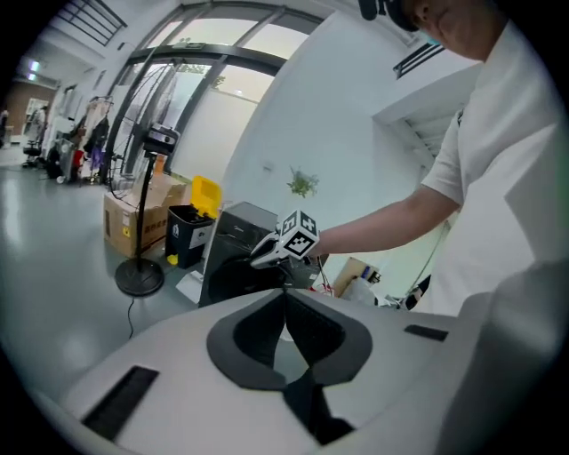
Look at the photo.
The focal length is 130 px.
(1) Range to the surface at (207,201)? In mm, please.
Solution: 1229 mm.
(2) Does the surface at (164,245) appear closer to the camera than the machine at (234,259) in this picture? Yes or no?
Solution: No.
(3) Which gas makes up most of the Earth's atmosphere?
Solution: nitrogen
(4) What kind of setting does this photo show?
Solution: a bright indoor room with large windows
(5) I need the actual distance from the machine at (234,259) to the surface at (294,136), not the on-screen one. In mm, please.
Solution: 1239 mm.
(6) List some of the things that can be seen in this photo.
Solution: person, cardboard box, bin, stand, plant, patterned cube
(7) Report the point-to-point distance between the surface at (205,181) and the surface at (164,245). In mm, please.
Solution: 877 mm.
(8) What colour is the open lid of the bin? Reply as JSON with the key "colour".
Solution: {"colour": "yellow"}
